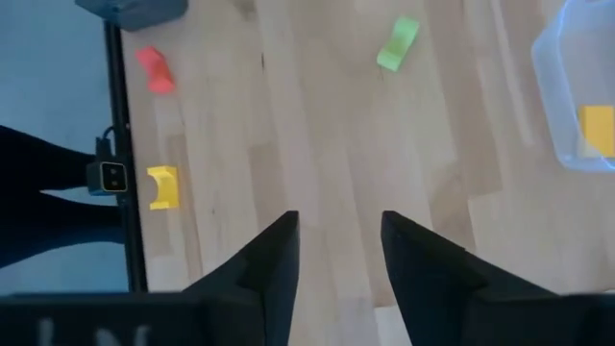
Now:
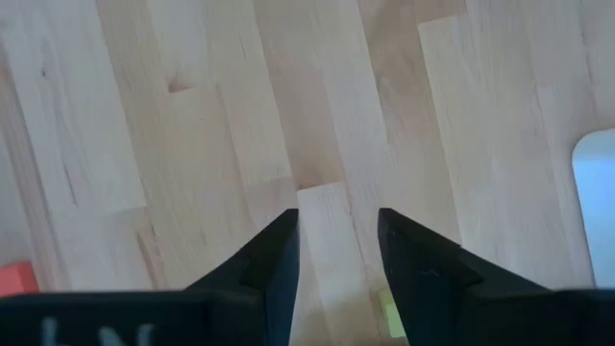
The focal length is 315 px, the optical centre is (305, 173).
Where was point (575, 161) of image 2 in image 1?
hidden
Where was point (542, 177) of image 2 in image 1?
hidden
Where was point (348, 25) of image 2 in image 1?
[416, 196]
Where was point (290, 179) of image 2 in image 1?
[370, 298]
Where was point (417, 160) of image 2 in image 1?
hidden
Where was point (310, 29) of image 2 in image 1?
[390, 197]
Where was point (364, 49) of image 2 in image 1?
[427, 213]
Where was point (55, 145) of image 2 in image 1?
[215, 258]
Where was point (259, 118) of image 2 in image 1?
[351, 254]
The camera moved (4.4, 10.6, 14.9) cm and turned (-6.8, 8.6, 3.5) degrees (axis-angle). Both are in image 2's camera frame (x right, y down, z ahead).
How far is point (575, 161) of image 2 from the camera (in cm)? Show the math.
In image 1: hidden, so can't triangulate
Depth by eye ≈ 27.9 cm
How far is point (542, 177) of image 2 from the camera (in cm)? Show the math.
In image 1: hidden, so can't triangulate
Depth by eye ≈ 28.7 cm
